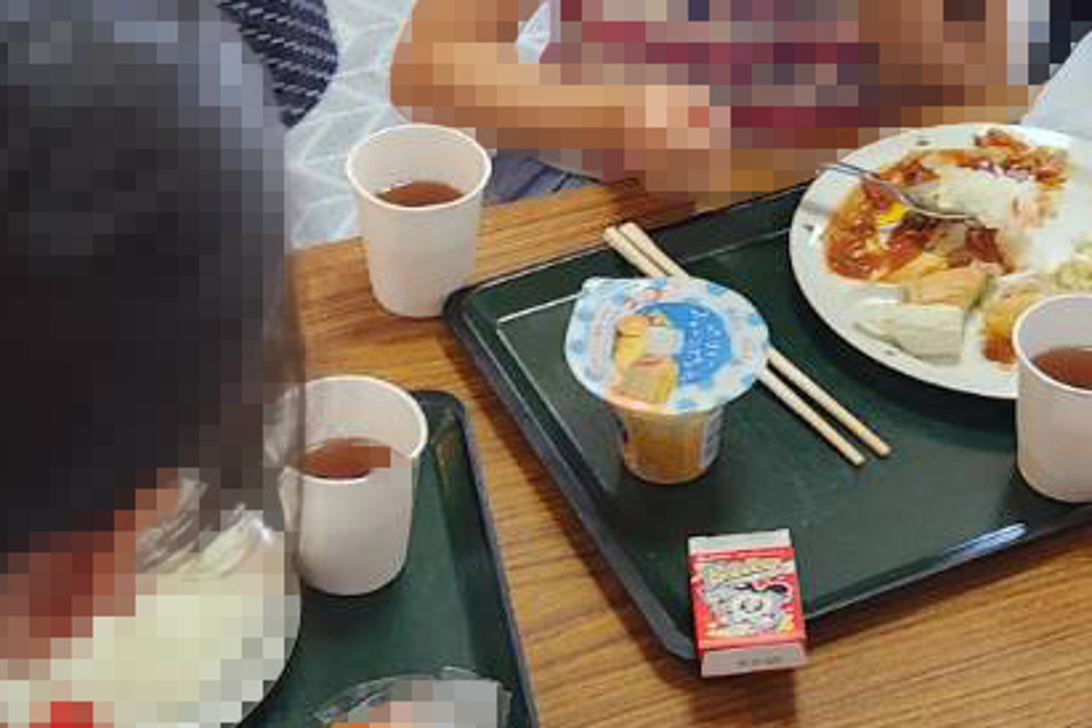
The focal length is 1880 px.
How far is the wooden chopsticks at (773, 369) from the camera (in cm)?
113.6
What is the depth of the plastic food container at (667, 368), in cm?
106.8
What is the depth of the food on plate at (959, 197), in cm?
125.7
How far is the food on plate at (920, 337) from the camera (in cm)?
115.4
